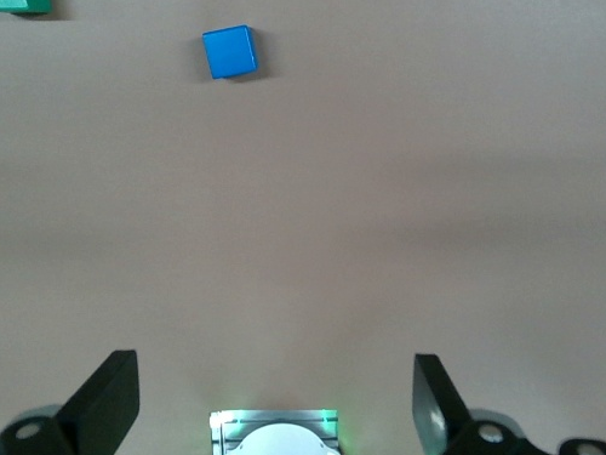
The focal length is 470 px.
- to reach the blue block at pixel (x=229, y=51) the gripper should move how much each direction in its frame
Reply in plain English.
- The move that takes the tool tip to the blue block at pixel (x=229, y=51), in its own frame, is 7.6 centimeters left, 17.3 centimeters up and 37.1 centimeters forward.
